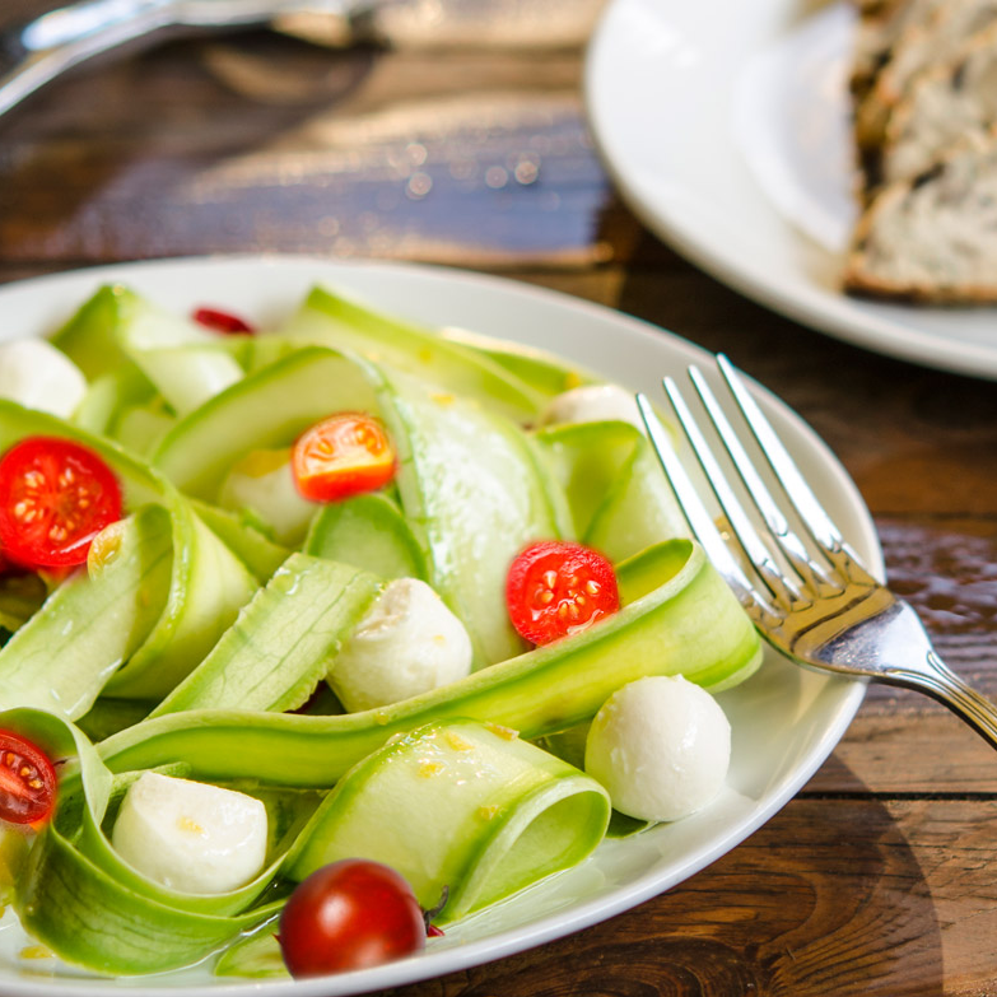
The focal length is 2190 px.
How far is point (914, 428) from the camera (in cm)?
52.8
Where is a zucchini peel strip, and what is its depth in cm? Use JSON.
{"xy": [499, 694], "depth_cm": 38.2}
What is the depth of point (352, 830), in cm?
36.1
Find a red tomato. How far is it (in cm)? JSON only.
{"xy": [349, 919], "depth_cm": 33.9}
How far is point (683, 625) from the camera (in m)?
0.390
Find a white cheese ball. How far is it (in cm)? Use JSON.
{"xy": [192, 834], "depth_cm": 35.5}
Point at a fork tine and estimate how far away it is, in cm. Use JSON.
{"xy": [762, 489], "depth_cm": 42.8}
